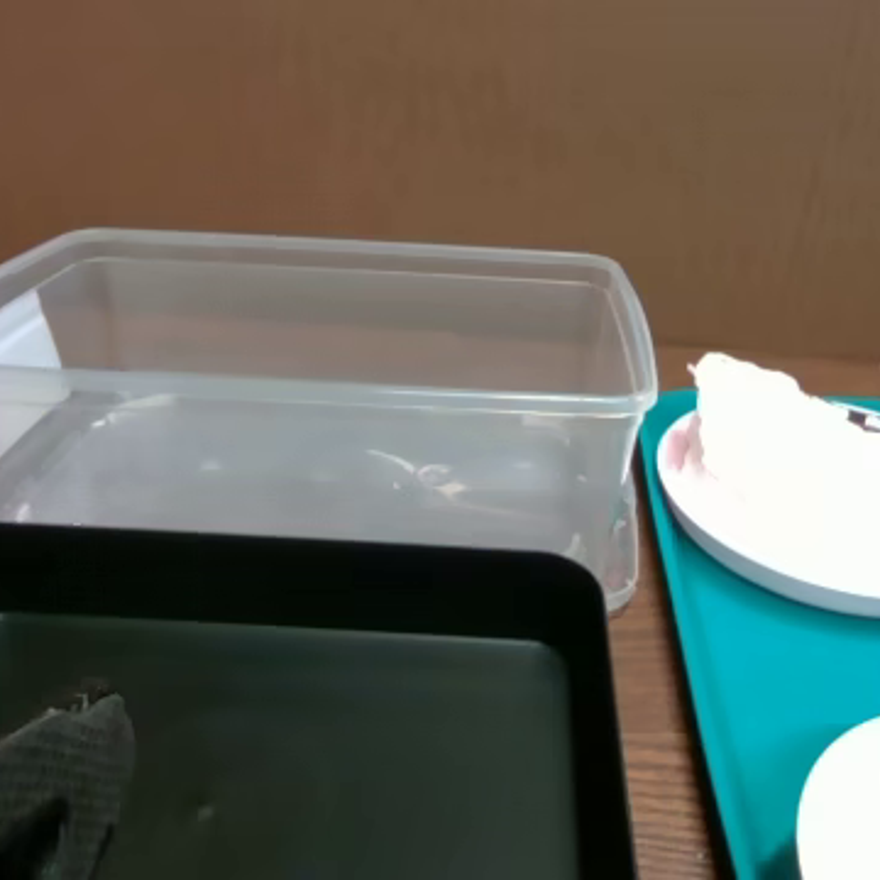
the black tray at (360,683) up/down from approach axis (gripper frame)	down by 15 centimeters
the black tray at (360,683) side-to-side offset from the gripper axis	left by 6 centimeters
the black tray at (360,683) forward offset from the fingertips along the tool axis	17 centimeters
